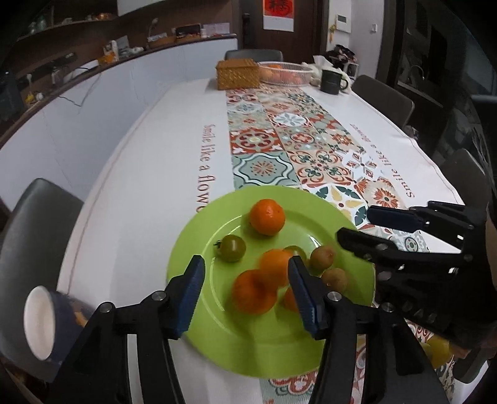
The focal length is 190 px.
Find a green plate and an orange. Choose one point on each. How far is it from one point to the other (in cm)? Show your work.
Green plate: at (270, 345), depth ≈ 14.1 cm
Orange: at (266, 215), depth ≈ 19.7 cm
Offset in the image plane ≈ 11.7 cm
Depth offset = 19.7 - 14.1 = 5.6 cm
Straight-line distance = √(offset in the image plane² + depth offset²) = √(11.7² + 5.6²) = 13.0 cm
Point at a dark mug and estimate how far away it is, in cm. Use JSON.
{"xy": [330, 79], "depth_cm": 56.1}
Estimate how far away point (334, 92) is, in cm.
59.5
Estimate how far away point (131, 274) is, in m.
0.195
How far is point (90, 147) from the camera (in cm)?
73.4
